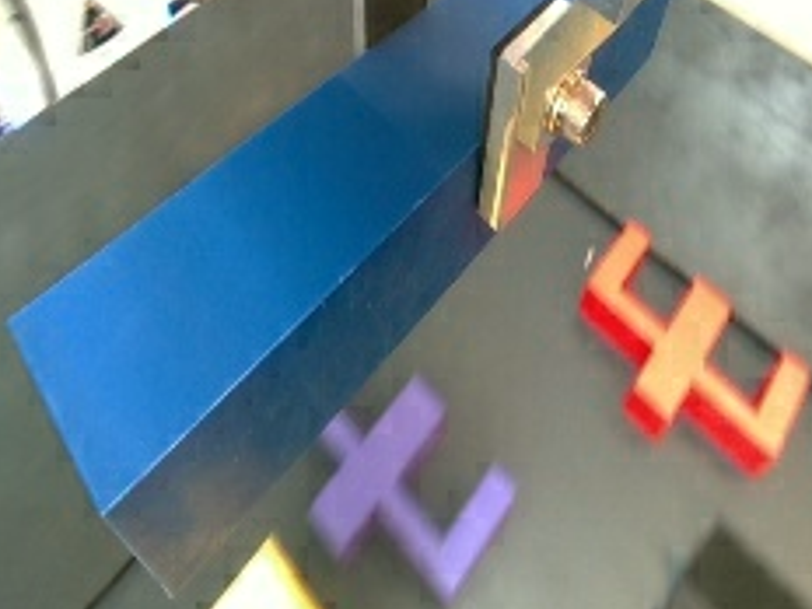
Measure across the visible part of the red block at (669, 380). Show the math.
Actual span ≈ 10.5 cm
Edges: (637, 421), (730, 307)
Apparent span = √((730 − 637)² + (421 − 307)²) = 147 px
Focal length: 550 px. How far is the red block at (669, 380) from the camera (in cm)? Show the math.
Distance from the camera = focal length × actual span ÷ apparent span = 550 × 10.5 ÷ 147 = 39.3 cm
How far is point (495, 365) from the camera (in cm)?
43.9
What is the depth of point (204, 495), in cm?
11.6
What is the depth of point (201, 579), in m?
0.360
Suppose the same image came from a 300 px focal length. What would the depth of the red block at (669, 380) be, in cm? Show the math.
Distance from the camera = focal length × actual span ÷ apparent span = 300 × 10.5 ÷ 147 = 21.4 cm
